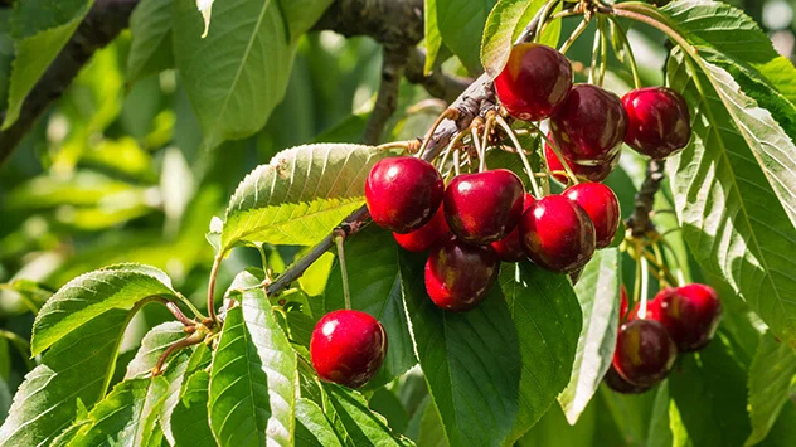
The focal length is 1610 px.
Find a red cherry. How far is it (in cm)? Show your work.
Pixel: (348, 348)
Edges: (318, 373), (379, 322)
Size in the image = √((379 - 318)² + (373 - 322)²) = 80 px
Actual size ≈ 2.4 cm
Depth = focal length · actual size / size in the image = 1610 · 2.4 / 80 = 48.3 cm
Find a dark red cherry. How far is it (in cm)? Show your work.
Pixel: (403, 193)
Edges: (368, 209), (438, 175)
Size in the image = √((438 - 368)² + (209 - 175)²) = 78 px
Actual size ≈ 2.4 cm
Depth = focal length · actual size / size in the image = 1610 · 2.4 / 78 = 49.5 cm
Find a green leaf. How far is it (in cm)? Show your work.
Pixel: (299, 194)
Edges: (222, 233), (388, 151)
Size in the image = √((388 - 222)² + (233 - 151)²) = 185 px
Actual size ≈ 5.9 cm
Depth = focal length · actual size / size in the image = 1610 · 5.9 / 185 = 51.3 cm
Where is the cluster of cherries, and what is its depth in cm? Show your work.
Pixel: (503, 199)
Edges: (314, 354), (669, 90)
Size in the image = √((669 - 314)² + (354 - 90)²) = 442 px
Actual size ≈ 13.5 cm
Depth = focal length · actual size / size in the image = 1610 · 13.5 / 442 = 49.2 cm
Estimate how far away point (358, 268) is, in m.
0.521
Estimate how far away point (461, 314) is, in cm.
51.7
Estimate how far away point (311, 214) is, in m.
0.511
